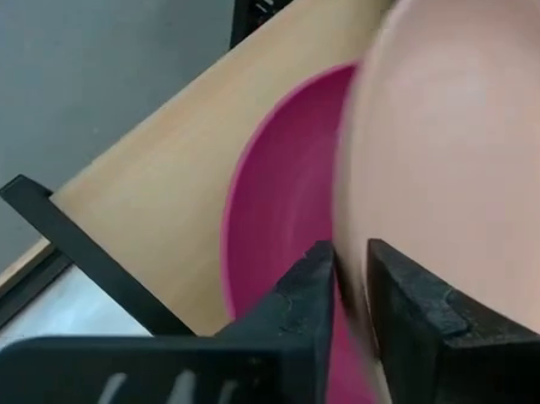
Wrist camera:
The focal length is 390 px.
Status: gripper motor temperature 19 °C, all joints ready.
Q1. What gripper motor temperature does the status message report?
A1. The gripper motor temperature is 19 °C.

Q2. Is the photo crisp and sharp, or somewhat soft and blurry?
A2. Somewhat soft and blurry

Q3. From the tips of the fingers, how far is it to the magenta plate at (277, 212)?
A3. 12.3 cm

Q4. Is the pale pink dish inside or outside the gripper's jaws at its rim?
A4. Inside

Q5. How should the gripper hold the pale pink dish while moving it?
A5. Firmly but gently by the rim

